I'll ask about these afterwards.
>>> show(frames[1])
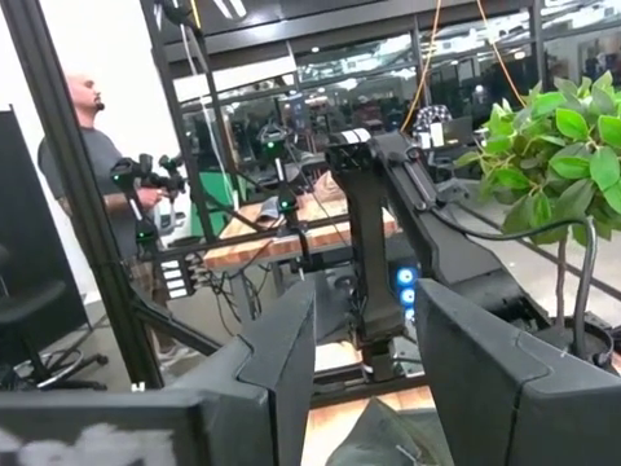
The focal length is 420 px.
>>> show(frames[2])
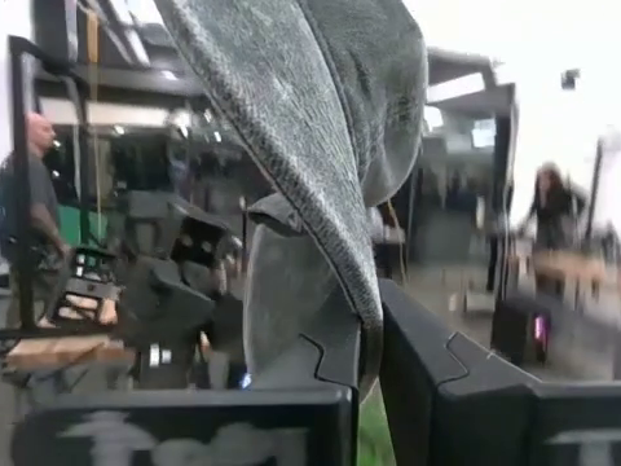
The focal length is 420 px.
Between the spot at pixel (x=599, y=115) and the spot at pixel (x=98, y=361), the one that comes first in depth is the spot at pixel (x=98, y=361).
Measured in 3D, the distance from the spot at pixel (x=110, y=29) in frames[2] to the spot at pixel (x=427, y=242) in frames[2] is 3.33 metres.
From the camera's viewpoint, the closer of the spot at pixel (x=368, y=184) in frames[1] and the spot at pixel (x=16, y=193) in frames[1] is the spot at pixel (x=368, y=184) in frames[1].
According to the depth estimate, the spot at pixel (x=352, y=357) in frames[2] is 0.07 metres from the camera.
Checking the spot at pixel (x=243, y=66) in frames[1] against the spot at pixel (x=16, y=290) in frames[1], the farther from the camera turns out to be the spot at pixel (x=243, y=66) in frames[1].
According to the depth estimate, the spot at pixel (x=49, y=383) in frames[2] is 1.51 metres from the camera.
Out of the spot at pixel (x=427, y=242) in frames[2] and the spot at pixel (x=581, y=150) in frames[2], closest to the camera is the spot at pixel (x=581, y=150) in frames[2].
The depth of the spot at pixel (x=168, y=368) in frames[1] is 0.69 metres.
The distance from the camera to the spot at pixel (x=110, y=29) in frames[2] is 2.87 metres.
